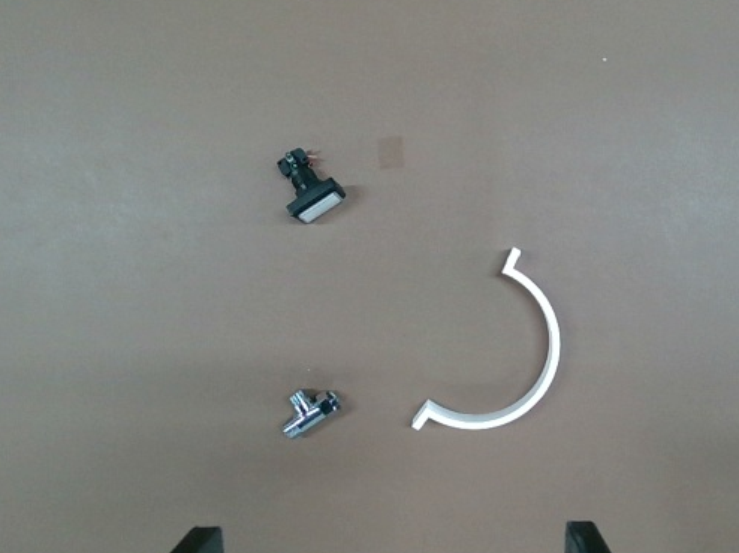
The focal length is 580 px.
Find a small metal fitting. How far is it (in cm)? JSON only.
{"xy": [311, 410], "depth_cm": 55.2}
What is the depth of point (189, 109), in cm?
55.1
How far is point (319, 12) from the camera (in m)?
0.54
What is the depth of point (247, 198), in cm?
55.6
